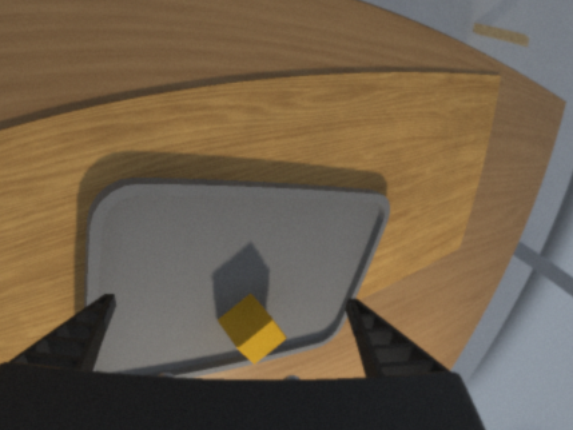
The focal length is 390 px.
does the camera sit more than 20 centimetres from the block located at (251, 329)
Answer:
yes
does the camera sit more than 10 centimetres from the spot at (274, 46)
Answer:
yes
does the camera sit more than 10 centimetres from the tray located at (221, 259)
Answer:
yes
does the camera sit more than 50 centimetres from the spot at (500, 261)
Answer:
yes
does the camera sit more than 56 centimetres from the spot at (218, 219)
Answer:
no
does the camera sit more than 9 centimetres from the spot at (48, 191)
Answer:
yes
